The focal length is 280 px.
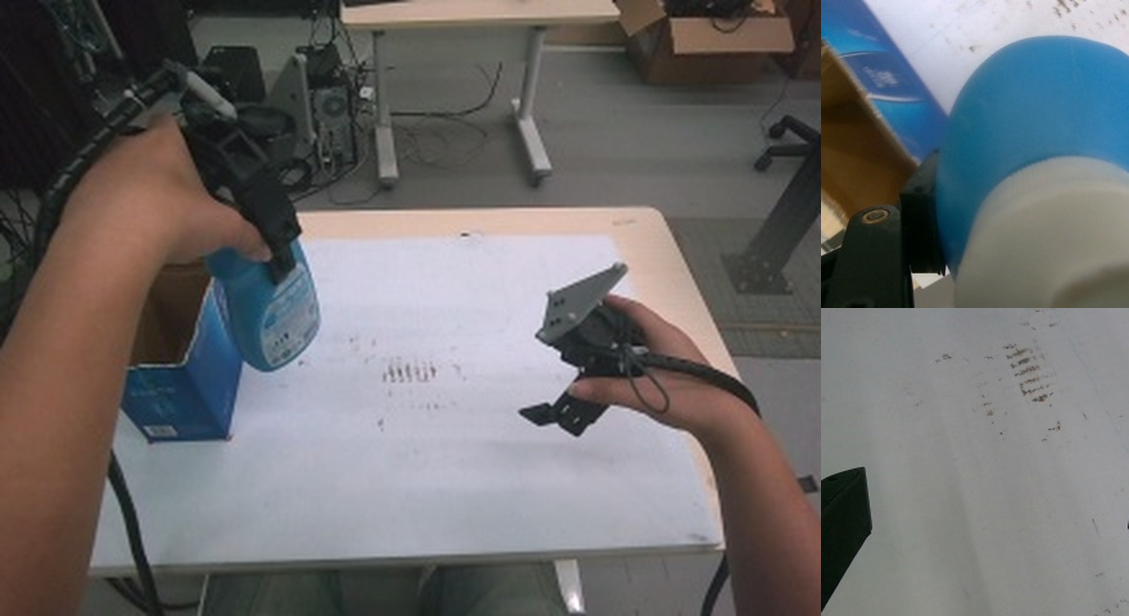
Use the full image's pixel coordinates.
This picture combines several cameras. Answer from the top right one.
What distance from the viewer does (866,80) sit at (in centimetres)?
24.8

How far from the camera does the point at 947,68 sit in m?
0.38

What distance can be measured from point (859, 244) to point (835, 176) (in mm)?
243

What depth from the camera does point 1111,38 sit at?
33.5cm

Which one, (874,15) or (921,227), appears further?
(874,15)

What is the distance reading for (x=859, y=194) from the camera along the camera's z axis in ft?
1.00

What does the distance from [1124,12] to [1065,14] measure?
73mm

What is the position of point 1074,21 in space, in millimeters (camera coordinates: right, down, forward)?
(125, -167, 336)

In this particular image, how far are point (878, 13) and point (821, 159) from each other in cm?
20.4

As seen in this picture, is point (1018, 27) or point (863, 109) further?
point (863, 109)

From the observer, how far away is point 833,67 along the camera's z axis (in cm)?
26.1

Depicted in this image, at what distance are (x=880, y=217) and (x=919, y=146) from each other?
0.17 m

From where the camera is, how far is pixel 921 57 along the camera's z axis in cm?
37.8

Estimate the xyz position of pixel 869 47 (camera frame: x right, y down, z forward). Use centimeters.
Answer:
(-10.6, -10.9, 29.5)

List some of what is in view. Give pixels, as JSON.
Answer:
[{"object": "white collar", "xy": [1084, 247]}]

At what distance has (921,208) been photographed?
9.4 cm

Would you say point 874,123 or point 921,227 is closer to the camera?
point 921,227

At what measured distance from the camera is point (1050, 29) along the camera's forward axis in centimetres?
34.4
